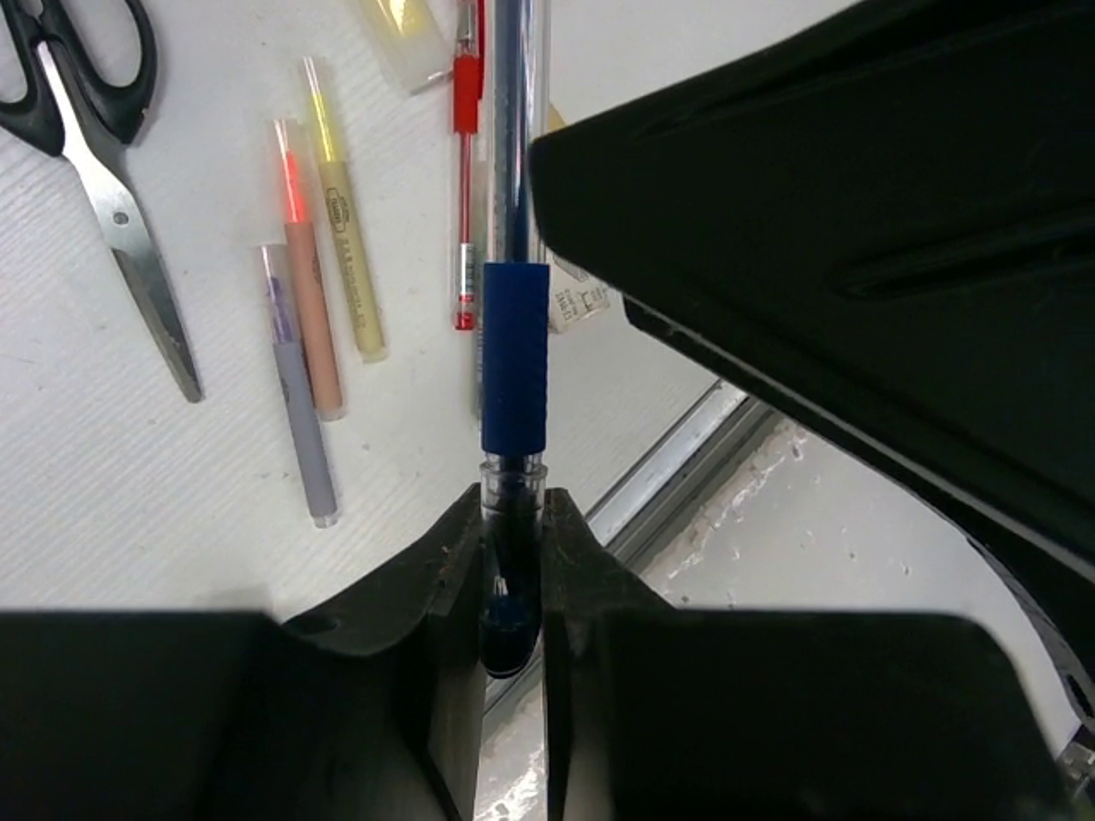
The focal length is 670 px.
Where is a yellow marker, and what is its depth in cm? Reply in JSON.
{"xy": [344, 221], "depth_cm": 26.3}
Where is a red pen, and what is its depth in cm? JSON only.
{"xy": [462, 277], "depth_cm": 29.2}
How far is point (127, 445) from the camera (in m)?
0.255
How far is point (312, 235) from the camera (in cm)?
26.2
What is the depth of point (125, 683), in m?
0.032
